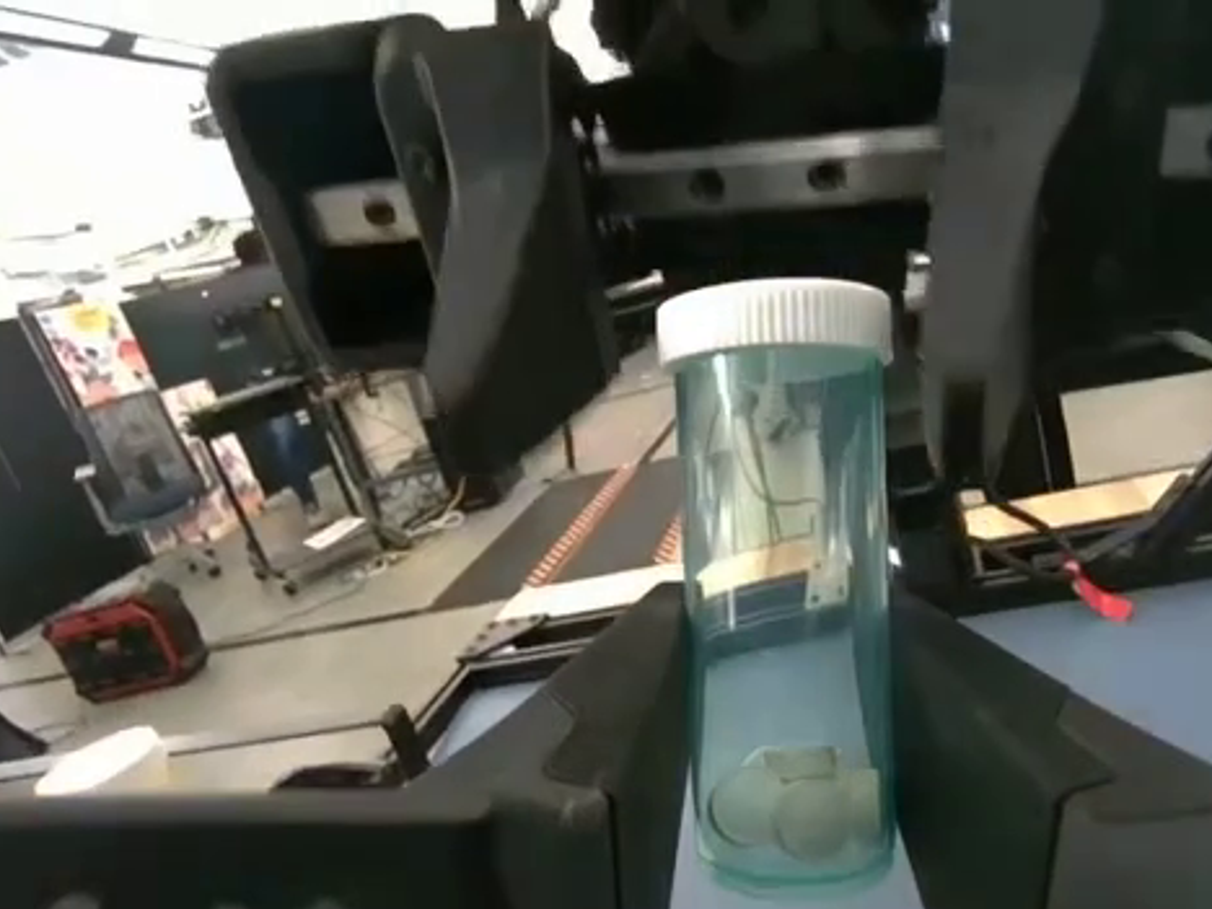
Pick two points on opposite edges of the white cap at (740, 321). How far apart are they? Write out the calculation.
Actual span ≈ 2.6 cm
Edges: (658, 323), (889, 320)
Apparent span = √((889 − 658)² + (323 − 320)²) = 231 px
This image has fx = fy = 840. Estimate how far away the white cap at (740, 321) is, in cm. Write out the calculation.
Depth = focal length × actual span ÷ apparent span = 840 × 2.6 ÷ 231 = 9.5 cm
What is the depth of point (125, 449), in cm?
377.5
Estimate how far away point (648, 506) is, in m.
3.565
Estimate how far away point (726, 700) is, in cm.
8.8
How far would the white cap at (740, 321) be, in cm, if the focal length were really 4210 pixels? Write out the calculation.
Depth = focal length × actual span ÷ apparent span = 4210 × 2.6 ÷ 231 = 47.4 cm
